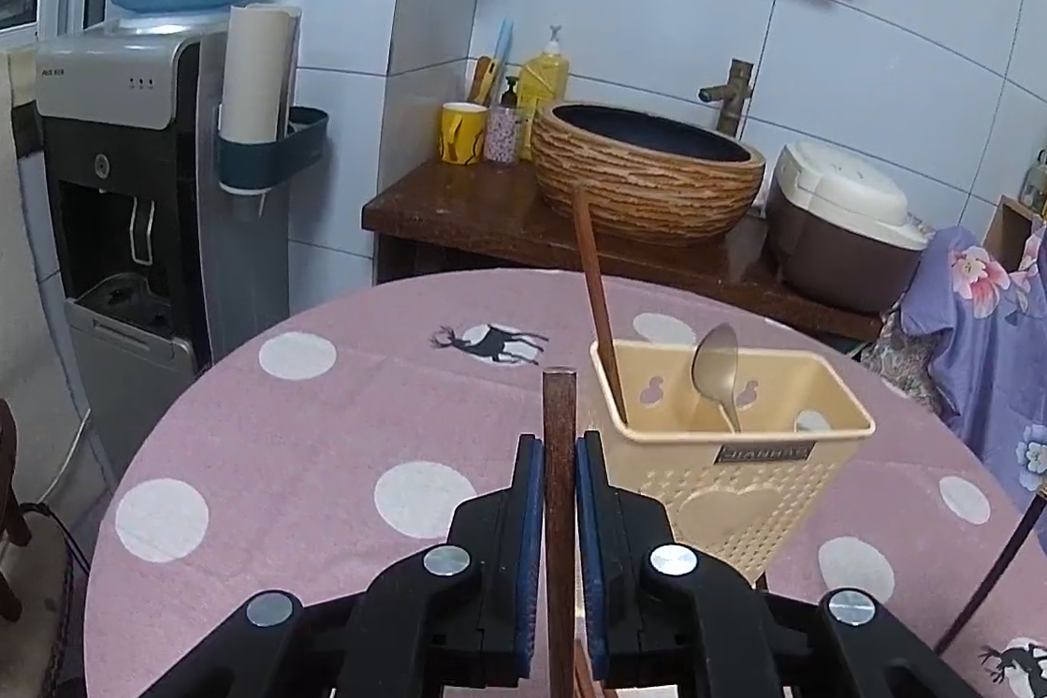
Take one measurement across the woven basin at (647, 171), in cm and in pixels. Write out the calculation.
True size ≈ 34.8 cm
Opposite edges: (528, 151), (752, 205)
Size in the image = √((752 − 528)² + (205 − 151)²) = 230 px
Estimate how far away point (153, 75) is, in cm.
49.5
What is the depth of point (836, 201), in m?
0.68
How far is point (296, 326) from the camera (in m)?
0.50
